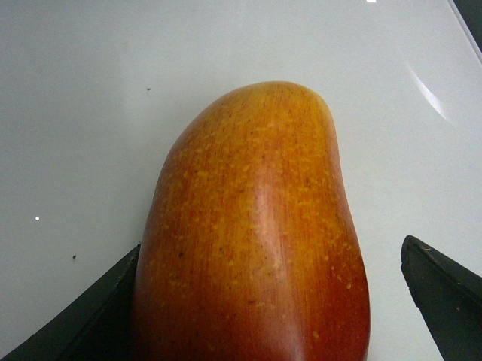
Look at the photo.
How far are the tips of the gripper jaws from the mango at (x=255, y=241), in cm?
4.1 cm
